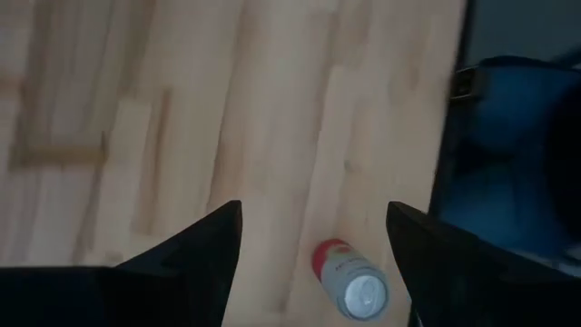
Q: Which way, and how far, should the hand shift sideways to be centered on the can at (354, 282)?
A: 2.2 inches right
Q: I need the approach-axis distance from the fingertips to the can at (354, 282).
A: ~6.1 inches
Q: in gripper frame, up/down to the can at (354, 282)?
A: 6.6 inches down
